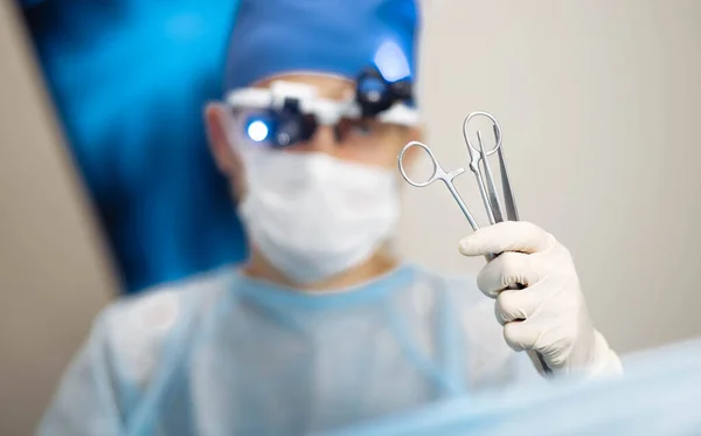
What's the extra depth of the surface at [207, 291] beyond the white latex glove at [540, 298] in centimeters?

Approx. 24 cm

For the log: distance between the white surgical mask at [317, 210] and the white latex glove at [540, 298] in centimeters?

Approx. 24 cm

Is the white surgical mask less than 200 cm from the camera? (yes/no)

Yes

